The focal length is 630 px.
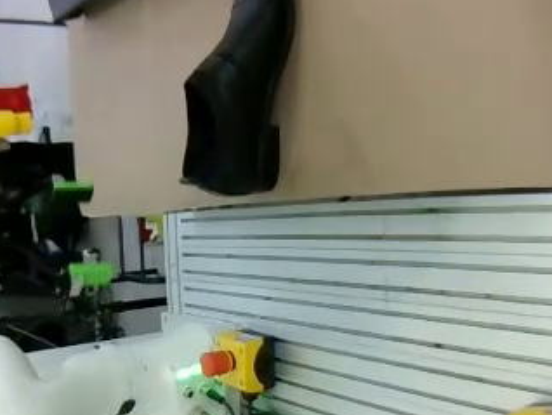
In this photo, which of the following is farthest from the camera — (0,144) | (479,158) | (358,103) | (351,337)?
(0,144)

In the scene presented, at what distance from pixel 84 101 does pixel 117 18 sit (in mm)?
184

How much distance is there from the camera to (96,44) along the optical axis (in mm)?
1023

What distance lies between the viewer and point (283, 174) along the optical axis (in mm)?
677

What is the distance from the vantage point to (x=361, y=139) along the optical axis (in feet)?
1.932

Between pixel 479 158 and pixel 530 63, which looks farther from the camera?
pixel 479 158

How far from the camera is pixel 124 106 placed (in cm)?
95.1

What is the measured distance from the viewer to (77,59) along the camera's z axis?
1094 mm

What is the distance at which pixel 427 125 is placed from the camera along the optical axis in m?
0.529

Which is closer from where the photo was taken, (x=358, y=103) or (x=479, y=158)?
(x=479, y=158)

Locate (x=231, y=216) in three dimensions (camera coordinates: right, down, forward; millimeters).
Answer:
(-69, 13, 987)

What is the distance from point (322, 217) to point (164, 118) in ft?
0.836

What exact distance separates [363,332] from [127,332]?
247.9 cm

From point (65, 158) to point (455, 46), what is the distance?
6.481 ft

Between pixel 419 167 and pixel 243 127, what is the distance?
18.4cm

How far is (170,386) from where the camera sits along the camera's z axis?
3.101 feet

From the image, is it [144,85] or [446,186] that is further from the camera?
[144,85]

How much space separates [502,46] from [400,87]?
0.109 m

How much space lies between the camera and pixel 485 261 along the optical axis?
2.103 ft

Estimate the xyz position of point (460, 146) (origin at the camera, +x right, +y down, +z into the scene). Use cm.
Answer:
(15.1, -5.2, 50.4)

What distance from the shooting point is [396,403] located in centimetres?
73.8

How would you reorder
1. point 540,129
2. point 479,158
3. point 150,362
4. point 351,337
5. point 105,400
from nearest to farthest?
point 540,129 → point 479,158 → point 351,337 → point 105,400 → point 150,362

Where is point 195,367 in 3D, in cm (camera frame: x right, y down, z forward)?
(-12.6, 25.1, 97.2)
